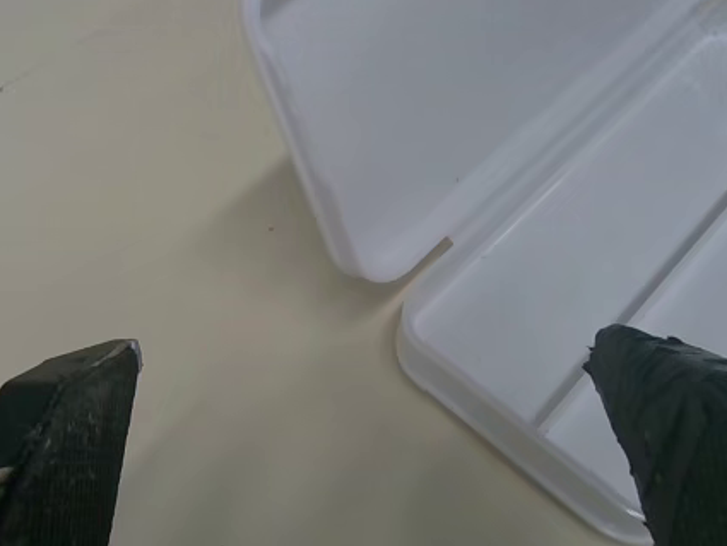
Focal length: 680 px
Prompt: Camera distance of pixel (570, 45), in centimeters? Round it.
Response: 21cm, roughly.

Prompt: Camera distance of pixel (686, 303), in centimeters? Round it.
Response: 20cm, roughly.

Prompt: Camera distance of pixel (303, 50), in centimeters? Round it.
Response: 15cm, roughly.

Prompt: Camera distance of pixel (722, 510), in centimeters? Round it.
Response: 7cm, roughly.

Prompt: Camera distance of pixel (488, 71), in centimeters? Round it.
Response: 19cm, roughly.

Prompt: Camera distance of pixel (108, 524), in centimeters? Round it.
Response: 8cm, roughly.

